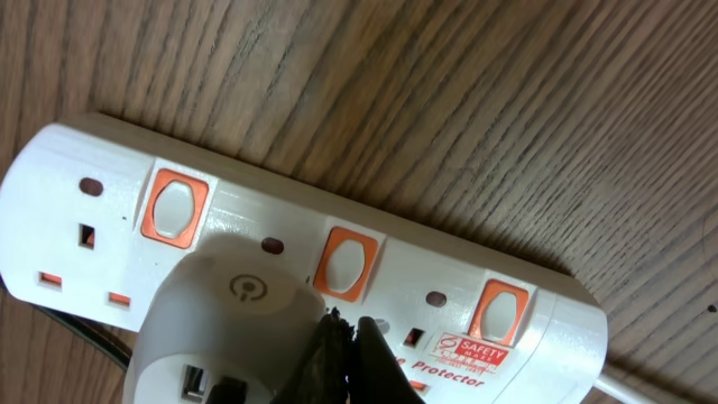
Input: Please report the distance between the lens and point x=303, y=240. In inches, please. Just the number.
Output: 4.5
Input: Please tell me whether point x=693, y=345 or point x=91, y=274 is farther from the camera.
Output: point x=693, y=345
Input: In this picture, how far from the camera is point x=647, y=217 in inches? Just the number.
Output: 5.2
